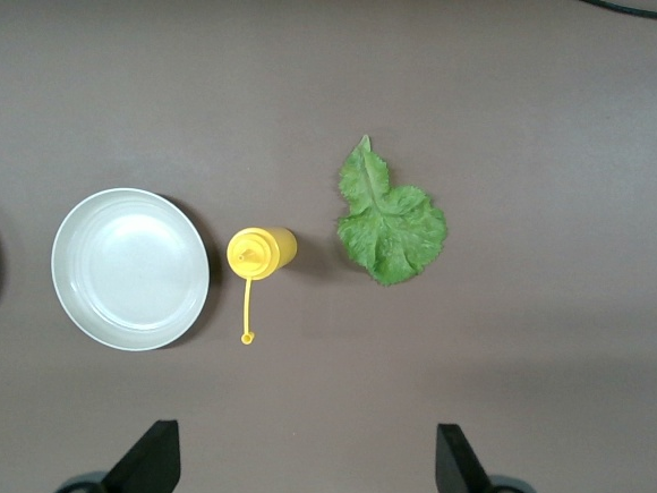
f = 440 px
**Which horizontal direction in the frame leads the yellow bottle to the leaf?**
right

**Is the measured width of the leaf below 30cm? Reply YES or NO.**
YES

